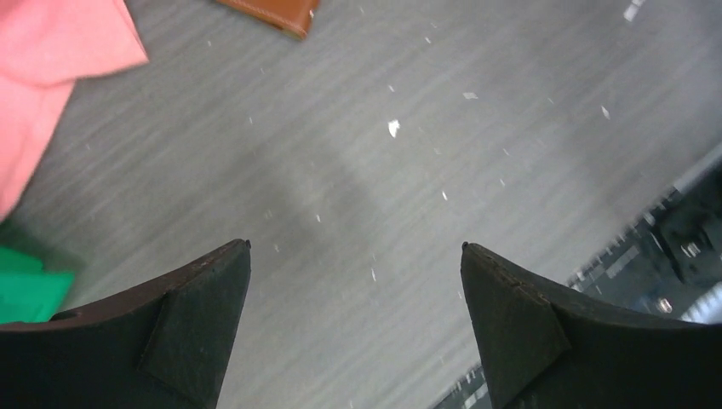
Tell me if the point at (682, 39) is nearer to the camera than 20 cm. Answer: nope
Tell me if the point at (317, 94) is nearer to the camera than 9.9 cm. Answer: nope
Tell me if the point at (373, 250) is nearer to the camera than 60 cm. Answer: yep
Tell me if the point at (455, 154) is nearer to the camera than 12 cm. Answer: nope
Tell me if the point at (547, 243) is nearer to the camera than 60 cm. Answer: yep
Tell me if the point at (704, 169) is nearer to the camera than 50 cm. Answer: yep
